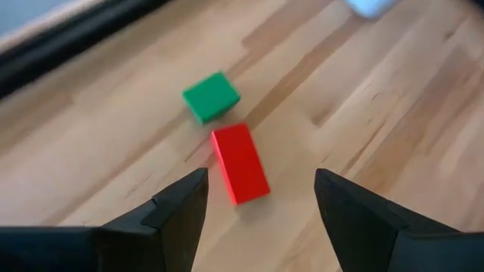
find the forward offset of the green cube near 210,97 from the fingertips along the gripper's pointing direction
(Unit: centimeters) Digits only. 9.8
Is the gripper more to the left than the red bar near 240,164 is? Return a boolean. False
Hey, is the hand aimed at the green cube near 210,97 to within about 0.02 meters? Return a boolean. False
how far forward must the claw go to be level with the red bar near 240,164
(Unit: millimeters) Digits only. 78
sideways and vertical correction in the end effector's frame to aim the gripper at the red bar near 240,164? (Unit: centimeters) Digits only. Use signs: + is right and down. (-1.3, 3.0)
